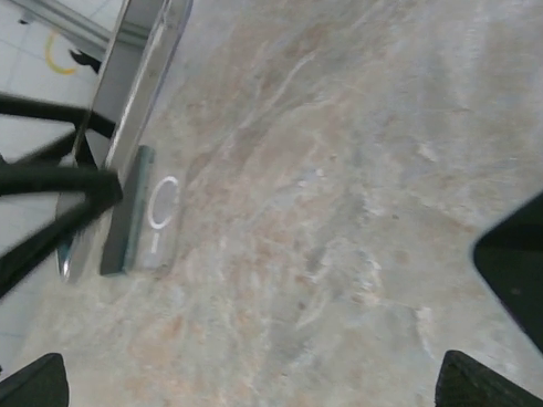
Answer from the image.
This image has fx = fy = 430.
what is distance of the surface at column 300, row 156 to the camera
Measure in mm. 311mm
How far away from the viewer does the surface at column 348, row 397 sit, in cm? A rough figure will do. 23cm
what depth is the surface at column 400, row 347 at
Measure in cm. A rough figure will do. 22cm
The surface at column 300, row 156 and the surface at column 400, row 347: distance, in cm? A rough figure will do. 15cm
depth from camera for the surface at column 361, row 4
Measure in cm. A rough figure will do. 31cm
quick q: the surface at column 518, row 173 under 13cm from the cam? no
